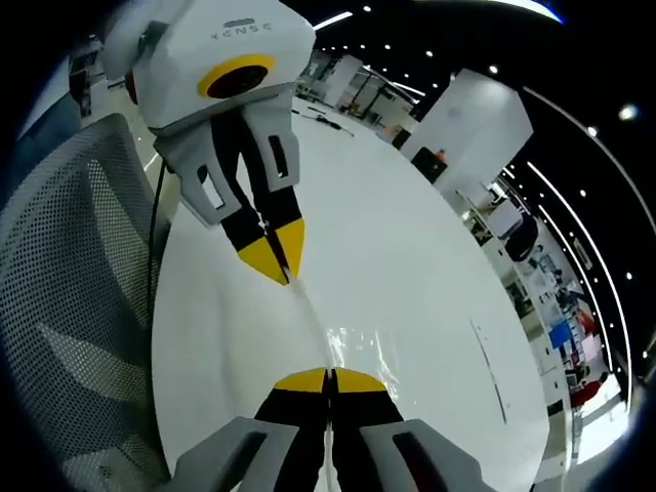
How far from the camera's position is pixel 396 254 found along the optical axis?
41.7 centimetres

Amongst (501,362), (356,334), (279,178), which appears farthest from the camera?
(501,362)

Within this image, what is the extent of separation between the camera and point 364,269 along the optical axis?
1.112 feet

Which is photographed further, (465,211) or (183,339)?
(465,211)

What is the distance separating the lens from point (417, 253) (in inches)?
18.53

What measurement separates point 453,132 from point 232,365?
8.978 ft

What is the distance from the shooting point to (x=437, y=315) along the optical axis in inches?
14.33

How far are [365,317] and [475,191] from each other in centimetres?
243.1

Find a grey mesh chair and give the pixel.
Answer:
(72, 297)

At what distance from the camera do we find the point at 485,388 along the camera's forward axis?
11.78 inches

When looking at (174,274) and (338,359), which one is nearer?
(174,274)

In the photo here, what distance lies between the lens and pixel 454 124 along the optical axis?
1831 millimetres

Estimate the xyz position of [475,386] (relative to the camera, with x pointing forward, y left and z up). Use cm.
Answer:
(29.0, -28.0, -24.4)

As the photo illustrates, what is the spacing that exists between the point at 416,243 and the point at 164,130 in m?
0.527

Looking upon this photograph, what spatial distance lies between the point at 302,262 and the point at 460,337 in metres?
0.346

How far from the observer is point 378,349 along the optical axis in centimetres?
25.5

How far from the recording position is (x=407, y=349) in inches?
10.91

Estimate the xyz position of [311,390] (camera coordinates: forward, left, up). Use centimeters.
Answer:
(8.0, 0.8, -5.5)
